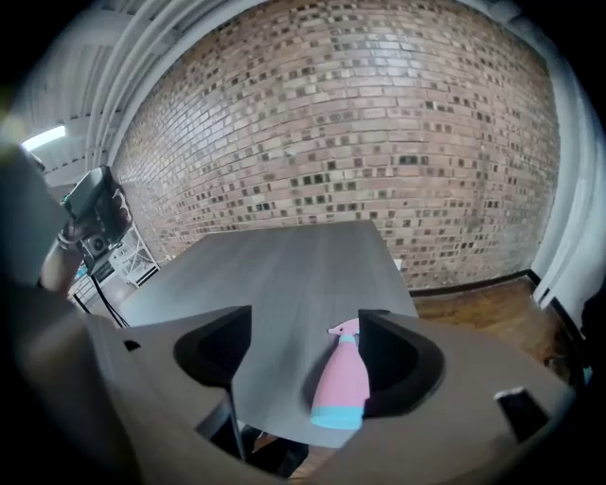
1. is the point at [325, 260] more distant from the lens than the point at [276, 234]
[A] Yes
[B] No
[B]
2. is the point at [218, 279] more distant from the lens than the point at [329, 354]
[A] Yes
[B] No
[A]
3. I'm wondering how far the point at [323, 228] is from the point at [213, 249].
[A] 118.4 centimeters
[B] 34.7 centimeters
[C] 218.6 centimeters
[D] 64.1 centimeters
[D]
